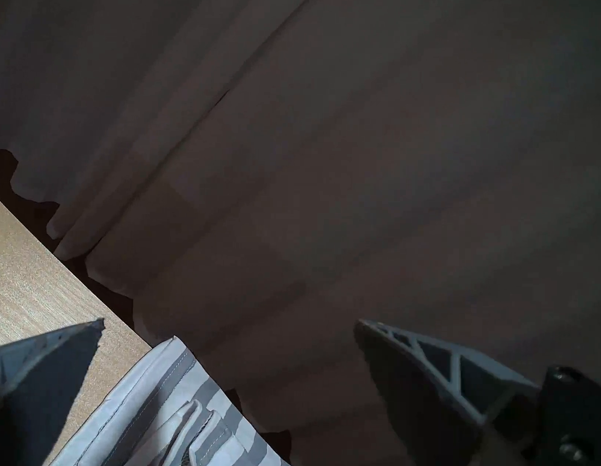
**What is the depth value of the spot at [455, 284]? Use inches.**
30.5 in

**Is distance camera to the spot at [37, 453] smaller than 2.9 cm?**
no

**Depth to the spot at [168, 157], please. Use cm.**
77.5 cm

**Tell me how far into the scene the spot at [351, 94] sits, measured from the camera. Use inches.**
25.2 in

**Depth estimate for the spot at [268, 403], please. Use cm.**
112.3 cm

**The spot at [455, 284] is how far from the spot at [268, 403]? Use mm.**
697 mm

